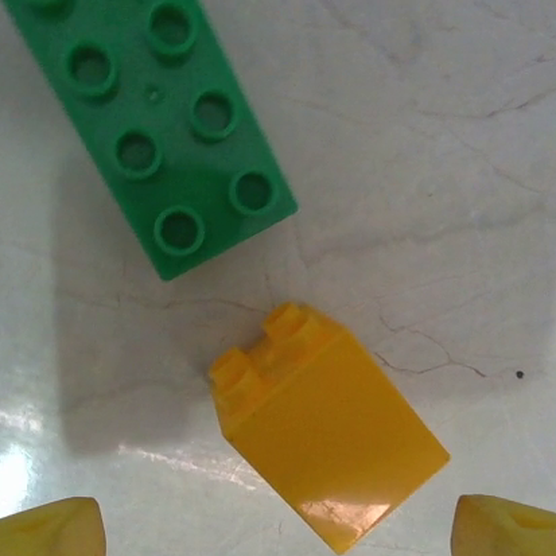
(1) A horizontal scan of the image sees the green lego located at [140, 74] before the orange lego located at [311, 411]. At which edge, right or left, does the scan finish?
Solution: right
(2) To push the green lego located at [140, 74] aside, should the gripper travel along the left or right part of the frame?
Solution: left
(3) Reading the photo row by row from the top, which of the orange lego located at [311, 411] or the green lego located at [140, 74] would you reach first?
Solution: the green lego
